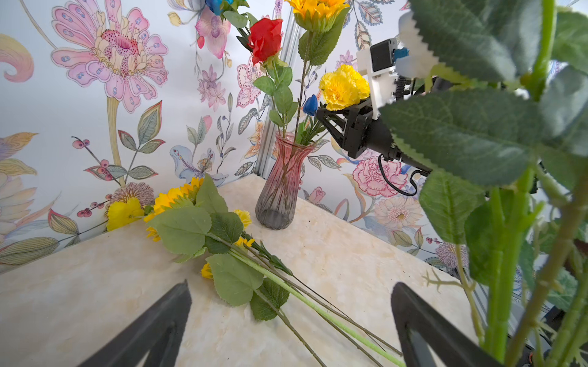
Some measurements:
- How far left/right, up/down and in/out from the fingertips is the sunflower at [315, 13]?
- Looks like 3.2 cm to the right, 14.8 cm up and 27.3 cm forward.
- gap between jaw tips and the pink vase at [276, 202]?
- The gap is 40.8 cm.
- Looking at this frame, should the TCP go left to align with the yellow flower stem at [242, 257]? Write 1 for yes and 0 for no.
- 1
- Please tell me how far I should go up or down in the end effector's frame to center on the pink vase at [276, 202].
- The up/down offset of the pink vase at [276, 202] from the tool axis, in the gripper frame, is 18.6 cm down.
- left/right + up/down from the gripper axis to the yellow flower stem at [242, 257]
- To line the gripper up with the yellow flower stem at [242, 257] in its own frame, it should move 8.1 cm to the left and 17.3 cm down.
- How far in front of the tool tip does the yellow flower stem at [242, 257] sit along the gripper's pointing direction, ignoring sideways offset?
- Still 18.4 cm.
